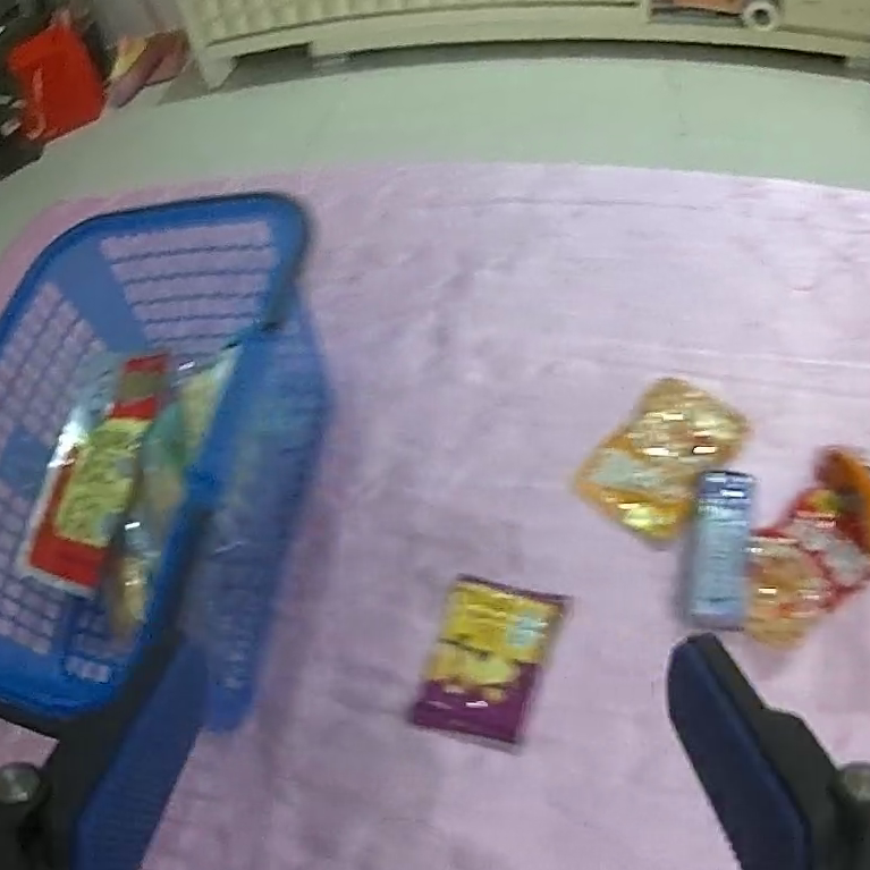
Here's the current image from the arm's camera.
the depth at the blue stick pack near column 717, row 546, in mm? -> About 295 millimetres from the camera.
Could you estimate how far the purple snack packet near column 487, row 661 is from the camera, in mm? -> I'd say 296 millimetres.
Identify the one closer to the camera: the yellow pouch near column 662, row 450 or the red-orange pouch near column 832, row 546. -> The red-orange pouch is in front.
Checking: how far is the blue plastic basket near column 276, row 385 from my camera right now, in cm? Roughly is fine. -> I'd say 28 centimetres.
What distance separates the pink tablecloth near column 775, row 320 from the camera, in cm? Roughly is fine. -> The pink tablecloth near column 775, row 320 sits about 38 centimetres away.
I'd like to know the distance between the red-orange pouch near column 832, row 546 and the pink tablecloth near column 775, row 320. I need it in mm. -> That's roughly 150 millimetres.
